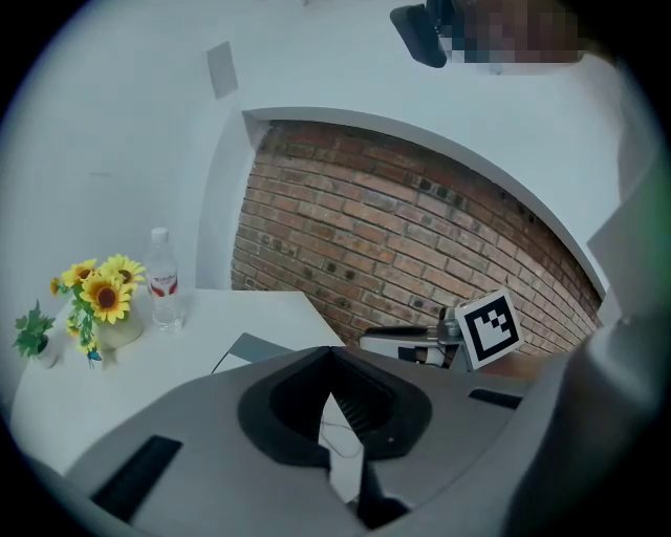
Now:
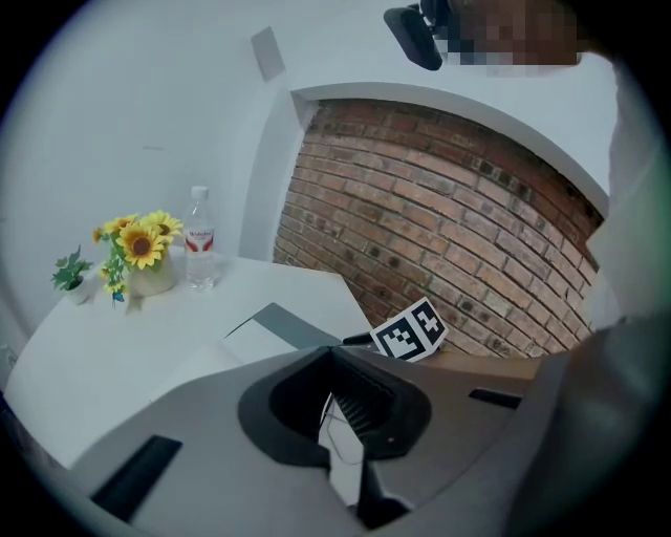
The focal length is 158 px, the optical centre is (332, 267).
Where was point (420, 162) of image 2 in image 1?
[366, 183]
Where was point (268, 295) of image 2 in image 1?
[239, 325]
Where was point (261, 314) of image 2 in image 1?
[236, 346]
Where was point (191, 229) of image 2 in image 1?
[155, 273]
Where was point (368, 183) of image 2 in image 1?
[320, 204]
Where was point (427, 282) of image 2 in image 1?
[380, 289]
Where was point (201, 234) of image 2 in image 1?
[166, 278]
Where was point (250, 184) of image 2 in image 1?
[202, 209]
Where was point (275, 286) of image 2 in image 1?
[242, 315]
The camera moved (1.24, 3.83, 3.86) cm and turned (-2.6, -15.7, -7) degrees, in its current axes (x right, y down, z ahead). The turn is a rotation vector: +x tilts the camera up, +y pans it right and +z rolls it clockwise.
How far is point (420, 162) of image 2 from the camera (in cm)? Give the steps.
In image 1: (366, 183)
Lens distortion: too large to triangulate
Depth ≈ 41.9 cm
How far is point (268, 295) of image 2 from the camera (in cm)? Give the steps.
In image 1: (239, 325)
Lens distortion: too large to triangulate
Depth ≈ 39.2 cm
